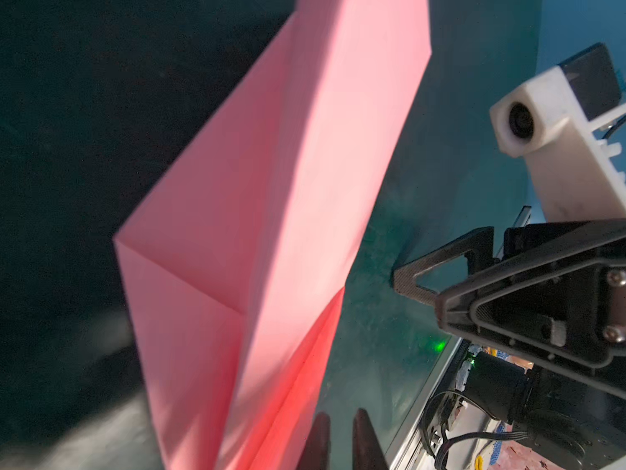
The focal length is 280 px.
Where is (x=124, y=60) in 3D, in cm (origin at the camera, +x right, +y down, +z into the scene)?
(-4.7, -4.1, 7.8)

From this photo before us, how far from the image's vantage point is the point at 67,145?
0.074m

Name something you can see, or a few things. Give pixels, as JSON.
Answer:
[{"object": "paper", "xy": [270, 180]}]

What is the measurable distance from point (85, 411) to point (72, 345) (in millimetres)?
20

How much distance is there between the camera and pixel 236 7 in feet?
0.301

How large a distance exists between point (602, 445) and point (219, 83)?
0.371m

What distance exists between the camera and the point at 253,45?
0.095 meters

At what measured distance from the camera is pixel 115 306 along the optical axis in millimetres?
86

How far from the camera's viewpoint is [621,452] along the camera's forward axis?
0.662ft

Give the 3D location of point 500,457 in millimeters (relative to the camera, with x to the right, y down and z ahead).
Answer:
(454, 502, 610)

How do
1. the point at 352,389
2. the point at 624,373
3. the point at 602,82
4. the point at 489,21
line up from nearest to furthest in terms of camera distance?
1. the point at 624,373
2. the point at 602,82
3. the point at 352,389
4. the point at 489,21

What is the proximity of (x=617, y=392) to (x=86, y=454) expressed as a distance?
192 mm

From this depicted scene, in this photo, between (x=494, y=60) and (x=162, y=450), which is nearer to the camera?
(x=162, y=450)

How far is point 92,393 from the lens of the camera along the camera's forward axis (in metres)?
0.087

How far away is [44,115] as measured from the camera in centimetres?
7.1

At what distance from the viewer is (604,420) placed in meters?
0.219

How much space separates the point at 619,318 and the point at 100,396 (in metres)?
0.184

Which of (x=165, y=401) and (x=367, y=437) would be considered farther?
(x=165, y=401)
